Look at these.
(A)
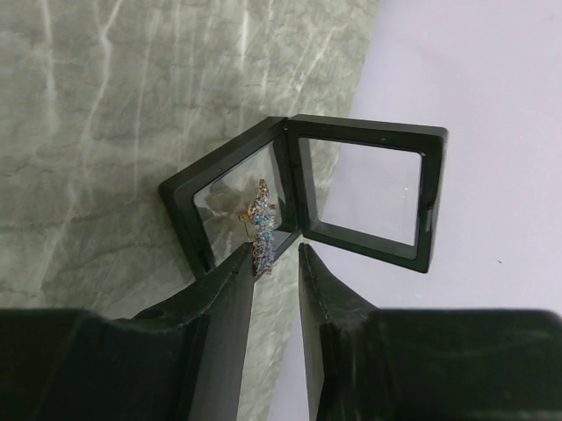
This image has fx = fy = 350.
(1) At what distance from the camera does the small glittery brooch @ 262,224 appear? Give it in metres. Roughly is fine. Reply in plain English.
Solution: Its depth is about 0.16 m.
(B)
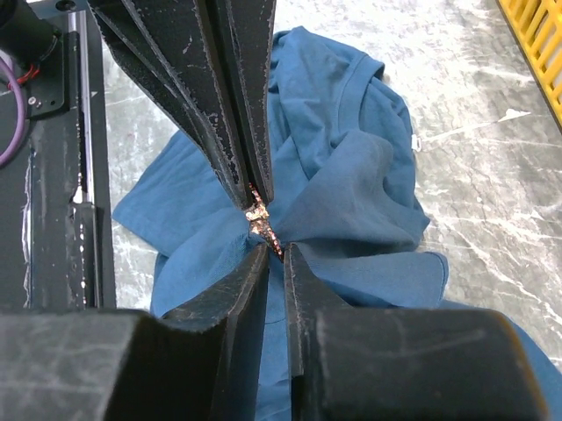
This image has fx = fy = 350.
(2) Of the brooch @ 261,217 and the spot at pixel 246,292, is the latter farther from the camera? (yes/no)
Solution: No.
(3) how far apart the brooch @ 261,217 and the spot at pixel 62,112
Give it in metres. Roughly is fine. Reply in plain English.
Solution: ~0.41 m
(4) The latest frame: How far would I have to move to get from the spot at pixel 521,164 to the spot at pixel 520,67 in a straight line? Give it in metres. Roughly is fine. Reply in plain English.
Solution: 0.10 m or so.
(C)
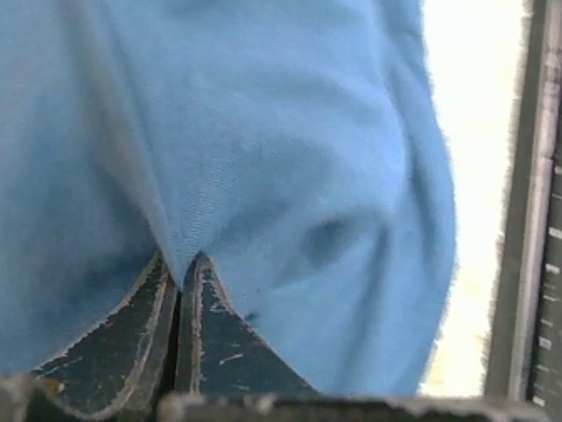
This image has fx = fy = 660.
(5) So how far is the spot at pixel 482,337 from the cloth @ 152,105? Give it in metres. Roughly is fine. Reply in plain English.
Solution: It comes to 0.27 m.
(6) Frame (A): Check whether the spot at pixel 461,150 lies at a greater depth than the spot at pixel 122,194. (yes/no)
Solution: Yes.
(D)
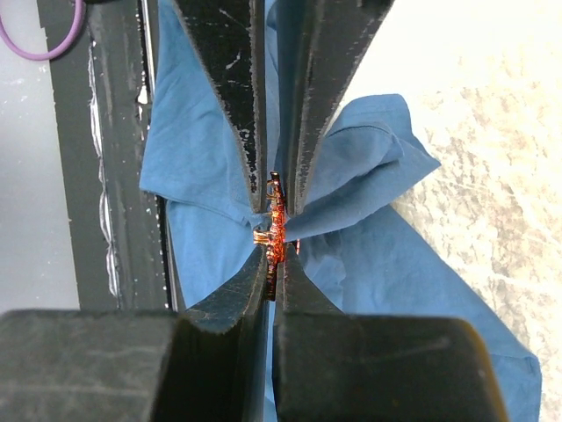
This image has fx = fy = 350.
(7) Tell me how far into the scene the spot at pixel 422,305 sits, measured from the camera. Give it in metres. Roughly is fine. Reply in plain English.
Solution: Looks like 0.34 m.
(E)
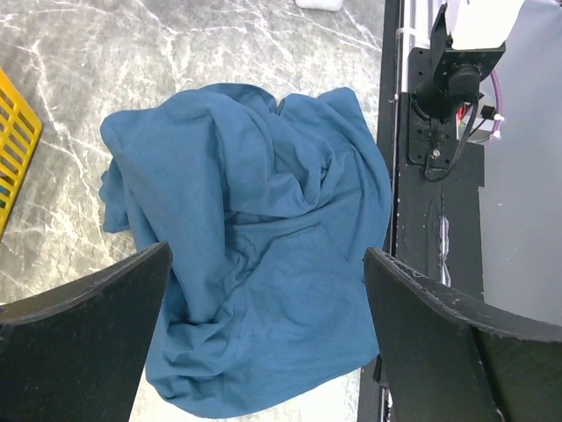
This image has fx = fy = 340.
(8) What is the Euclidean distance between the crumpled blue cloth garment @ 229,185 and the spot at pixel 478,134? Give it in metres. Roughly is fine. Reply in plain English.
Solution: Close to 0.37 m.
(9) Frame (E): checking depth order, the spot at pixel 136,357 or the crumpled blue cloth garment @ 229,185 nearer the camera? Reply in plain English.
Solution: Should be the spot at pixel 136,357.
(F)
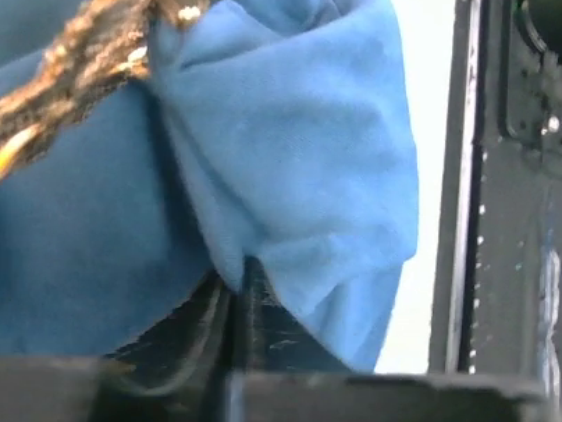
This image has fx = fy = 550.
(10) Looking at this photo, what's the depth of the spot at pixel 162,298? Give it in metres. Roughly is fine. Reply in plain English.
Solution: It's about 0.16 m away.
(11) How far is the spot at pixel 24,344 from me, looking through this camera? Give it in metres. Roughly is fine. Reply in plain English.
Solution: 0.15 m.
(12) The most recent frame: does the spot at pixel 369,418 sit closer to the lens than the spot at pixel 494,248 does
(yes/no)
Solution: Yes.
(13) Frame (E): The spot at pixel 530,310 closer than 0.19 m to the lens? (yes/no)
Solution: No.
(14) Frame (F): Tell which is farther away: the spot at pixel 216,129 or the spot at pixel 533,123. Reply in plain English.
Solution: Looks like the spot at pixel 533,123.
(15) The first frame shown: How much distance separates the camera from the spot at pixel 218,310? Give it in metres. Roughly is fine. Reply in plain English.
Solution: Roughly 0.08 m from the viewpoint.
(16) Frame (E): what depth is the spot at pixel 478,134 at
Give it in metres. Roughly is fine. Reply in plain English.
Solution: Its depth is about 0.50 m.
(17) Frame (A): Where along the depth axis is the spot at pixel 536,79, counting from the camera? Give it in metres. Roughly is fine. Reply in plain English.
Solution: It's roughly 0.22 m from the lens.
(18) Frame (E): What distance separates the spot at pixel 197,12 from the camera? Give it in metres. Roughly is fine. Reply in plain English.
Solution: Its depth is about 0.53 m.
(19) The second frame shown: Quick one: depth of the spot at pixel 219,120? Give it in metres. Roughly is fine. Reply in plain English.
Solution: Roughly 0.10 m.
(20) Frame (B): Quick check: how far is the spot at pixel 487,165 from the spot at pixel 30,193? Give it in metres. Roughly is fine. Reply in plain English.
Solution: That's roughly 0.48 m.
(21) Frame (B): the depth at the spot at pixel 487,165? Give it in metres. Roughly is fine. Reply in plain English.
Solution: 0.31 m.
